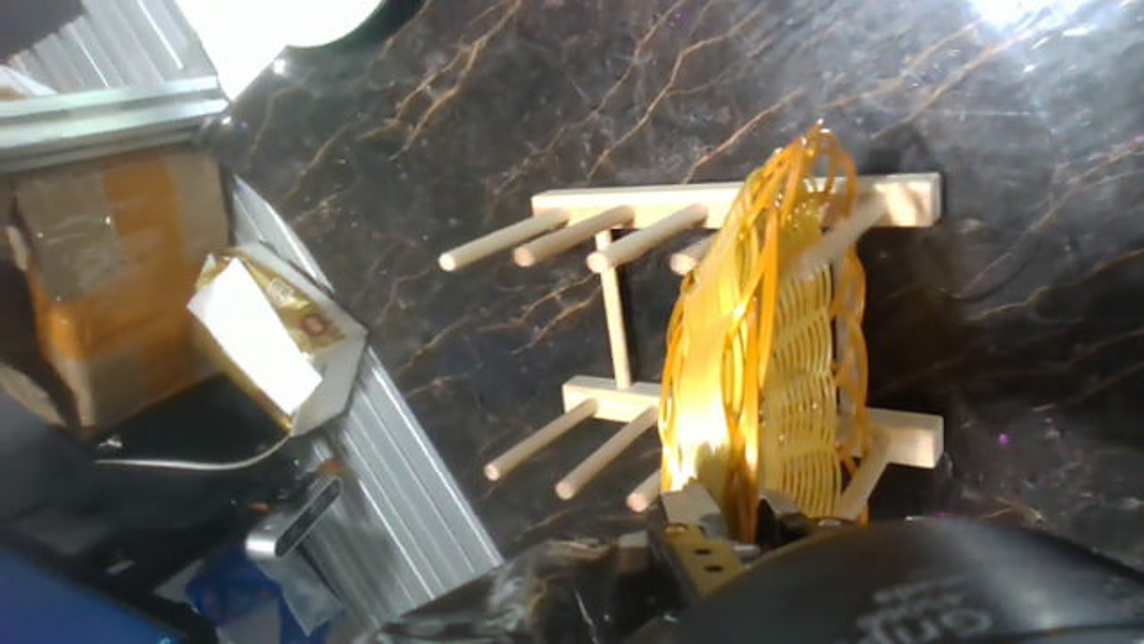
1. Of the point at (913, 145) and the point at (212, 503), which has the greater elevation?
The point at (212, 503)
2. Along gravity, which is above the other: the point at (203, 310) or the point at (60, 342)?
The point at (60, 342)
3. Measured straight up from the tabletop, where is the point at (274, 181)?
0.000 metres
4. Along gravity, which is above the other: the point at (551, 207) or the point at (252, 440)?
The point at (252, 440)
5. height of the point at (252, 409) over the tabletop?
0.047 metres
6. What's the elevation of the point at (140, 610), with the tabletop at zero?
0.179 metres
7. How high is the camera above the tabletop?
0.389 metres
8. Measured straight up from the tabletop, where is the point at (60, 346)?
0.130 metres
